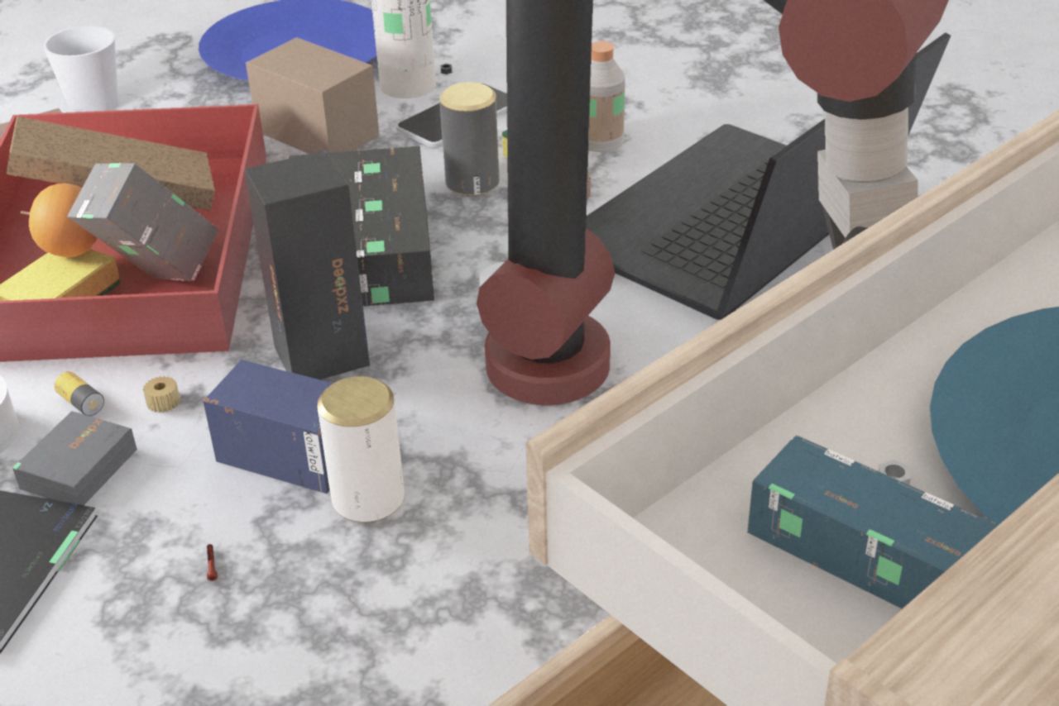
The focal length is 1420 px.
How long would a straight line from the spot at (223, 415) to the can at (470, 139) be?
0.5 metres
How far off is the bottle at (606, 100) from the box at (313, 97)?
0.4 metres
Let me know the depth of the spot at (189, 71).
2.0 metres
